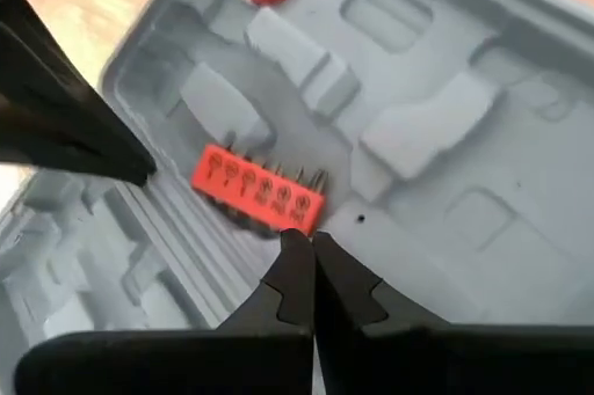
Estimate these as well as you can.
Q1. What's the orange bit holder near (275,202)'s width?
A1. 1.8 centimeters

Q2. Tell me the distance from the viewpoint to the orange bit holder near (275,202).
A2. 13.8 centimeters

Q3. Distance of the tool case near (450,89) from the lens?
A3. 12.5 centimeters

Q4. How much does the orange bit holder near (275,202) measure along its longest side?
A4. 5.1 centimeters

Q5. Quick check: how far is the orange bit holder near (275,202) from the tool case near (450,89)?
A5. 7.1 centimeters

